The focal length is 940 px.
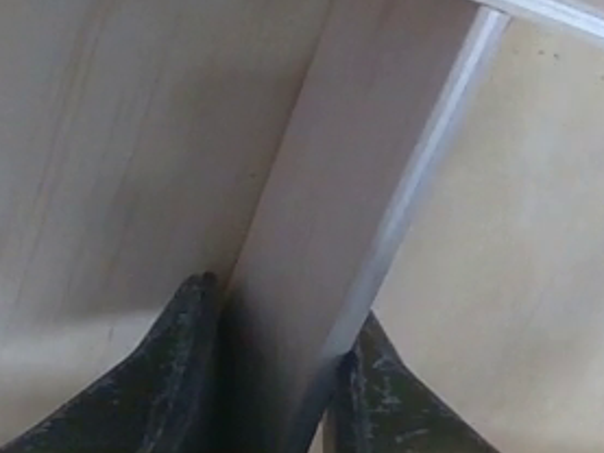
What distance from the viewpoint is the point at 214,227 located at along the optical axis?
0.492 feet

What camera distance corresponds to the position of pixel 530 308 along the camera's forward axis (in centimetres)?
17.3

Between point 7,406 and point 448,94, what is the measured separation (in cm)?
9.6

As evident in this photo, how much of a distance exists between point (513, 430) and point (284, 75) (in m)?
0.090

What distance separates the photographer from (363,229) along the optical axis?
0.111 metres

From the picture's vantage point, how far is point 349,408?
0.094m

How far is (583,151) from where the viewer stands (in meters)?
0.159

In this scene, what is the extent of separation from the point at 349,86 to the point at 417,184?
0.025 meters

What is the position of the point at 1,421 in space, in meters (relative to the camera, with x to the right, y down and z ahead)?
(-0.050, 0.032, 0.159)

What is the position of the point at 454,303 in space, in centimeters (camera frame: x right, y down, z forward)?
(2.7, 1.4, 16.9)

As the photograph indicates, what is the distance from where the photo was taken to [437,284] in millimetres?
166

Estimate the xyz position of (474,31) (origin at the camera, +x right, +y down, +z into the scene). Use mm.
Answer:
(18, -21, 98)

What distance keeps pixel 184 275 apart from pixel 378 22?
0.056m

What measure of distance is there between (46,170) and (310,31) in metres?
0.044

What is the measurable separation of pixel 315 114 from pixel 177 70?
21 millimetres

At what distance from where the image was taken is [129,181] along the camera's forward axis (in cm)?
14.3

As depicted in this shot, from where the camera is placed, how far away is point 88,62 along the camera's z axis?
133mm

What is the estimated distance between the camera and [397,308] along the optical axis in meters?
0.167
